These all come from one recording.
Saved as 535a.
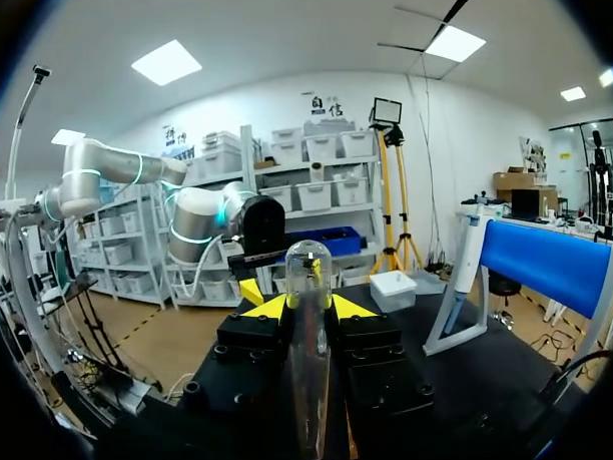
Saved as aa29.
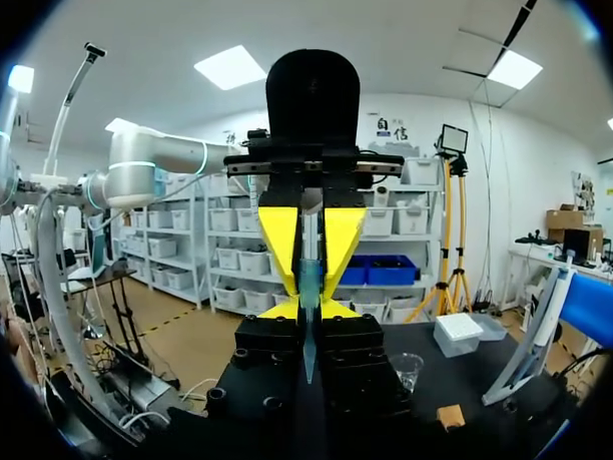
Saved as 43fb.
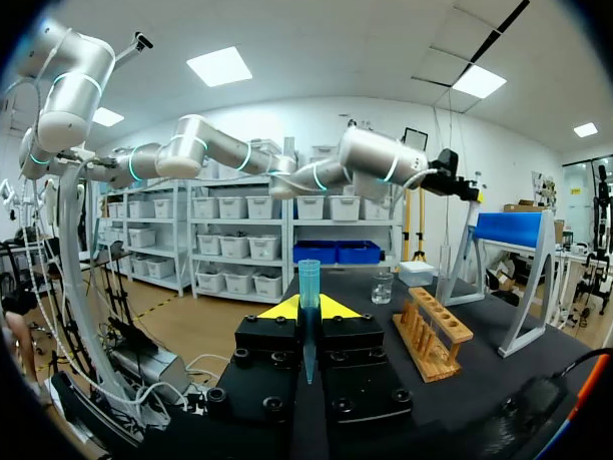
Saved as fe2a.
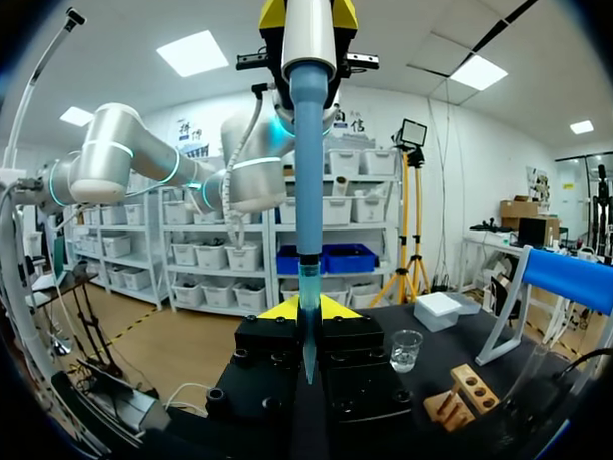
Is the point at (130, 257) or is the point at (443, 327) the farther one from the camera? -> point at (130, 257)
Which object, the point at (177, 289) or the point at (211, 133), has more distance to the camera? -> point at (211, 133)
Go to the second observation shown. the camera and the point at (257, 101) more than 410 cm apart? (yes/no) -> no
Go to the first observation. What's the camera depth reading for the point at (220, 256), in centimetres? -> 202
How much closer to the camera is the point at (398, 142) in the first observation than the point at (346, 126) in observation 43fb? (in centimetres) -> 71
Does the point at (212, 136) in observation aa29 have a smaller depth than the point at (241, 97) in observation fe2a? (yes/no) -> no
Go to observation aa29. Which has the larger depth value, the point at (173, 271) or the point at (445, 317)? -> point at (173, 271)
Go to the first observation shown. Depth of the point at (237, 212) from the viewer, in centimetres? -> 39
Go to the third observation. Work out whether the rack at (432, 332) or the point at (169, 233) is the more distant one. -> point at (169, 233)
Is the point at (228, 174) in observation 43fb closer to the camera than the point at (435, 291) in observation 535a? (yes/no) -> no
